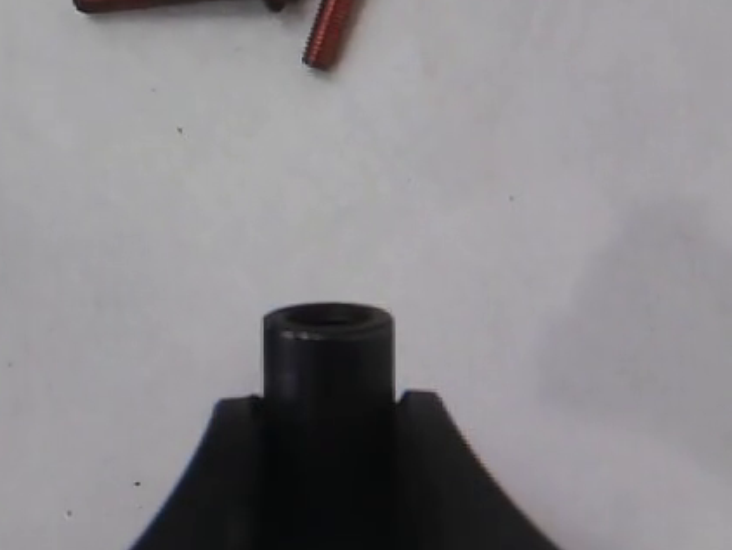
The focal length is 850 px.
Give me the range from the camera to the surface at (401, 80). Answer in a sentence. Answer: From the lens, the surface at (401, 80) is about 0.258 m away.
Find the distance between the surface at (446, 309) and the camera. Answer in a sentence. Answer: Relative to the camera, the surface at (446, 309) sits at a depth of 0.254 m.
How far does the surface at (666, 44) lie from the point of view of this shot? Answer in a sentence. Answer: From the viewpoint of this photo, the surface at (666, 44) is 0.245 m away.
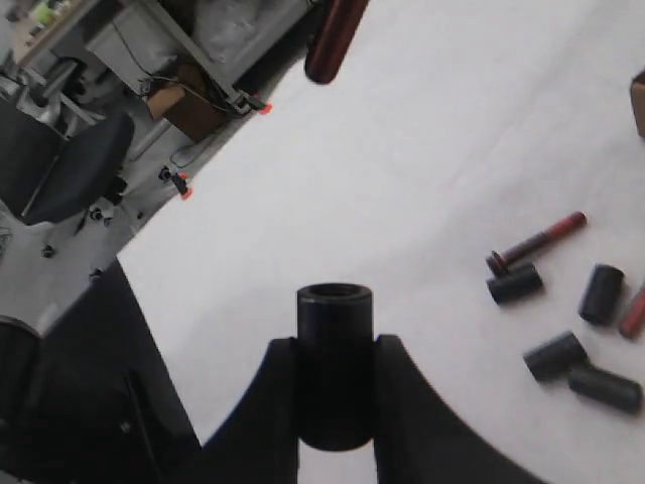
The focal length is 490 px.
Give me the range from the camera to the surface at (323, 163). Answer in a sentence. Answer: From the lens, the surface at (323, 163) is about 0.563 m away.
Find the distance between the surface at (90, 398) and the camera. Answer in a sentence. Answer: Relative to the camera, the surface at (90, 398) sits at a depth of 0.481 m.
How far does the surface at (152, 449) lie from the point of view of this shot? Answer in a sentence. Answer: From the viewpoint of this photo, the surface at (152, 449) is 0.457 m away.
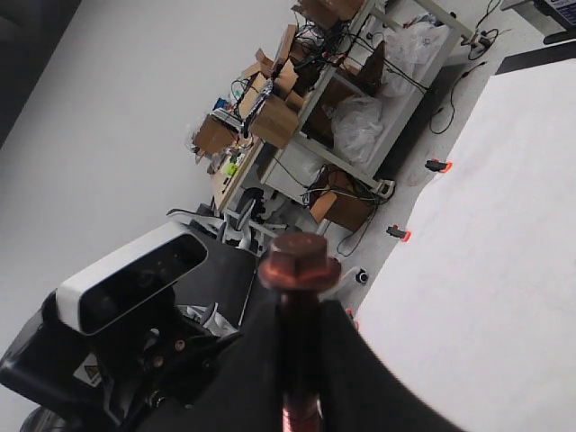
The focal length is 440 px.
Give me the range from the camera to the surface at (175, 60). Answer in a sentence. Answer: From the lens, the surface at (175, 60) is about 3.515 m away.
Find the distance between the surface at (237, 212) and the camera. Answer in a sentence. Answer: Relative to the camera, the surface at (237, 212) sits at a depth of 3.120 m.
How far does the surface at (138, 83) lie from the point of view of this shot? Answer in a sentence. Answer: From the viewpoint of this photo, the surface at (138, 83) is 3.499 m away.
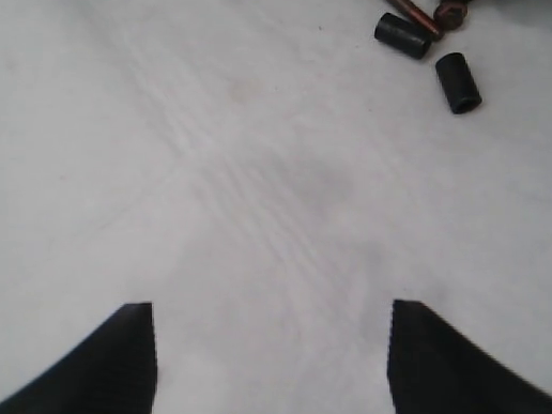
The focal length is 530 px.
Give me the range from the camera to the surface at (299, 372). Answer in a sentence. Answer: From the lens, the surface at (299, 372) is about 0.273 m away.
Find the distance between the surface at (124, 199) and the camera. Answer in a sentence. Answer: Relative to the camera, the surface at (124, 199) sits at a depth of 0.324 m.
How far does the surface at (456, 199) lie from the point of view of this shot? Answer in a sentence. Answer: From the viewpoint of this photo, the surface at (456, 199) is 0.301 m away.
